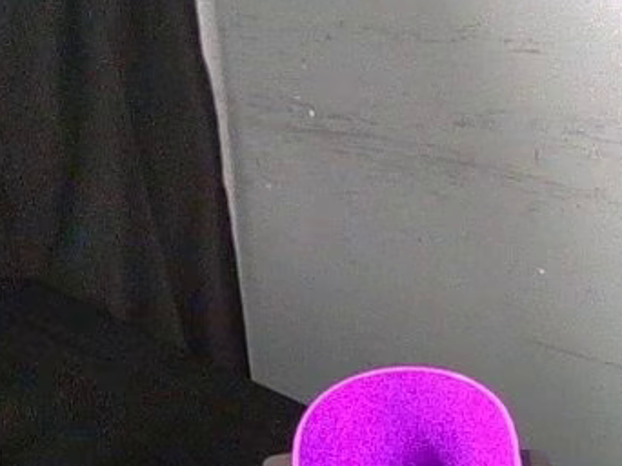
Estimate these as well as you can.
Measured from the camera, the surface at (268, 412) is 24 inches away.
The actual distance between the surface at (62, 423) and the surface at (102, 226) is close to 15 inches.
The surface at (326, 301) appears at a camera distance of 39 inches.
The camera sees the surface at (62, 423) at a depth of 25 inches.
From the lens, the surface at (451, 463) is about 7 inches away.
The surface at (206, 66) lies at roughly 38 inches from the camera.
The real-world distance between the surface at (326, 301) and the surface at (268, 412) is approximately 15 inches.
